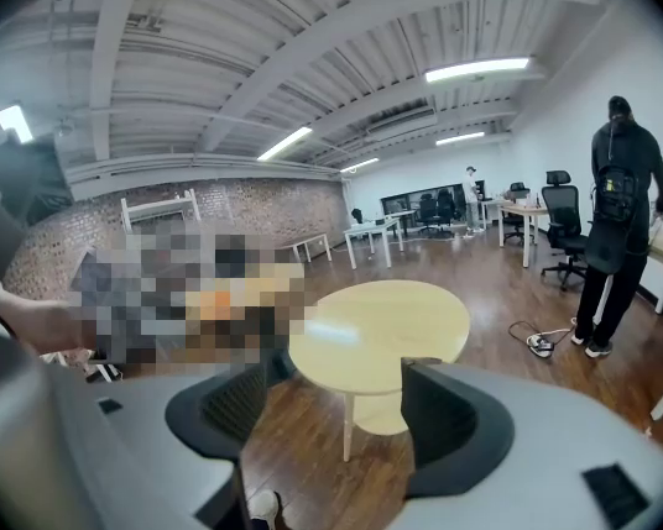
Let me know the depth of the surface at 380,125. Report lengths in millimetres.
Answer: Roughly 3168 millimetres.
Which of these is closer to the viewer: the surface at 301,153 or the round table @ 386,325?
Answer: The round table @ 386,325.
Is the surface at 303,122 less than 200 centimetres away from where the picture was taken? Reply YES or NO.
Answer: NO.
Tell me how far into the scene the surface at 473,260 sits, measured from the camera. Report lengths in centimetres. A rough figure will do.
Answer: Roughly 251 centimetres.
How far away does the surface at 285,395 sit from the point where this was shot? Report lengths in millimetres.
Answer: Roughly 1112 millimetres.
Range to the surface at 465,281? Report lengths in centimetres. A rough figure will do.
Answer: Roughly 200 centimetres.
